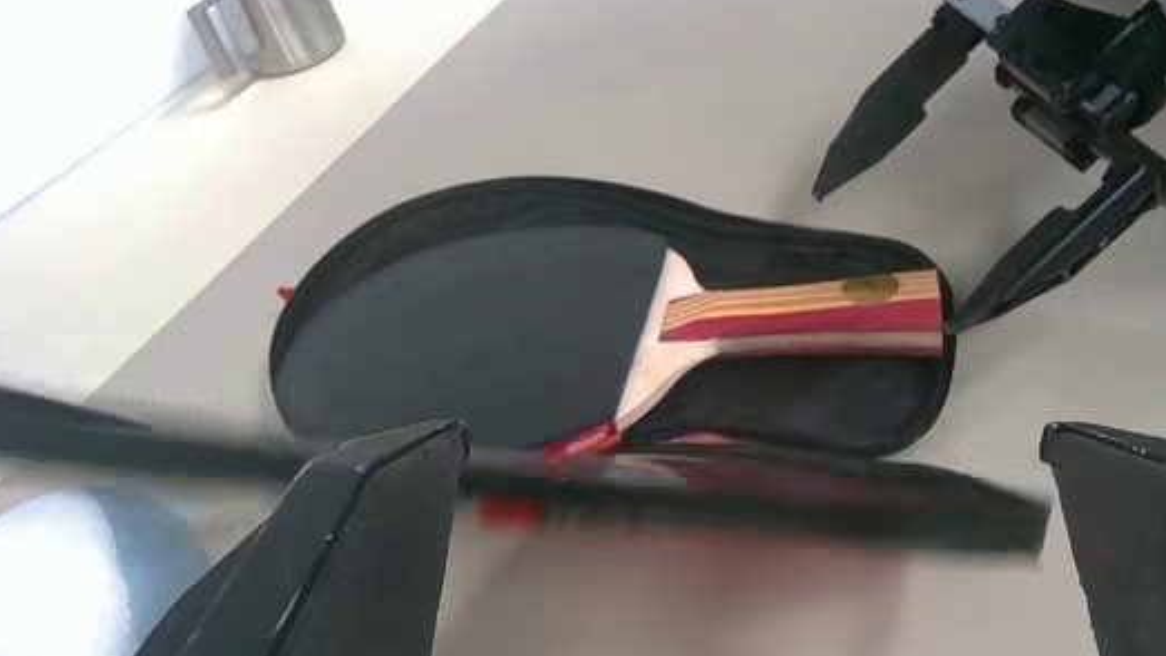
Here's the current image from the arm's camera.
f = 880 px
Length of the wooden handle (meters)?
0.101
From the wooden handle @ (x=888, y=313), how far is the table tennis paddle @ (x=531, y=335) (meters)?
0.138
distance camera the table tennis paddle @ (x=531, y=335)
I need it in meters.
0.347
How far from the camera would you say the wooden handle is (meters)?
0.301
